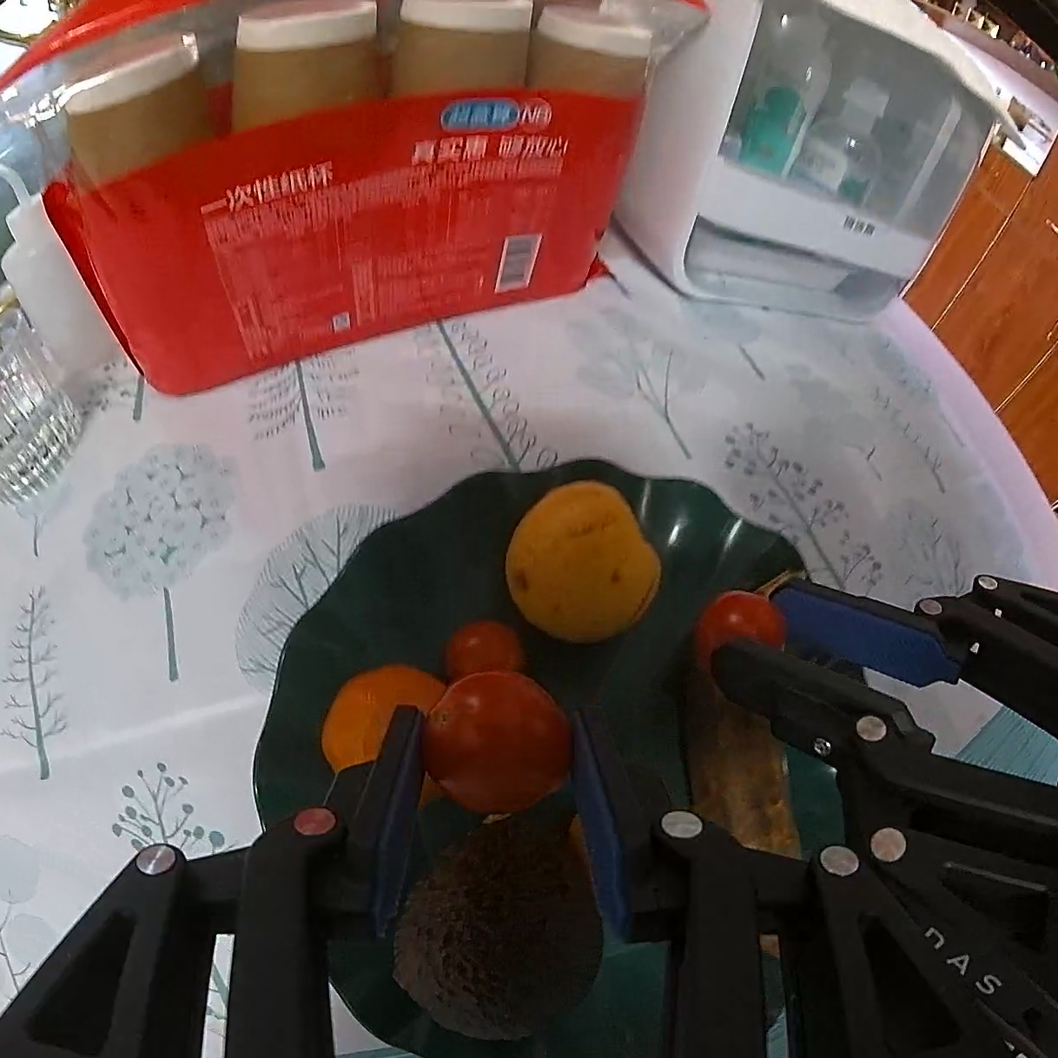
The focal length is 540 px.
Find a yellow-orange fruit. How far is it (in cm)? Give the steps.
Position in the image: (582, 563)
Opposite edges: (540, 498), (617, 635)
Span in the image = sqrt((617 - 540)^2 + (635 - 498)^2) = 157 px
Physical span ≈ 5.3 cm
Distance = focal length * physical span / span in the image = 540 * 5.3 / 157 = 18.2 cm
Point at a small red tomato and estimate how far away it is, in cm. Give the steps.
Position in the image: (486, 648)
Opposite edges: (445, 654), (521, 643)
Span in the image = sqrt((521 - 445)^2 + (654 - 643)^2) = 77 px
Physical span ≈ 2.6 cm
Distance = focal length * physical span / span in the image = 540 * 2.6 / 77 = 18.2 cm
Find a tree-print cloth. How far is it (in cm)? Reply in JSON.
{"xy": [59, 609], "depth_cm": 19.7}
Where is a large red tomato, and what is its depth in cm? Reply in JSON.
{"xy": [498, 739], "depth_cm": 11.2}
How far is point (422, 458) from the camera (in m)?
0.242
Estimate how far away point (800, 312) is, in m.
0.330
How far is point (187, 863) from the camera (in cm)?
6.7
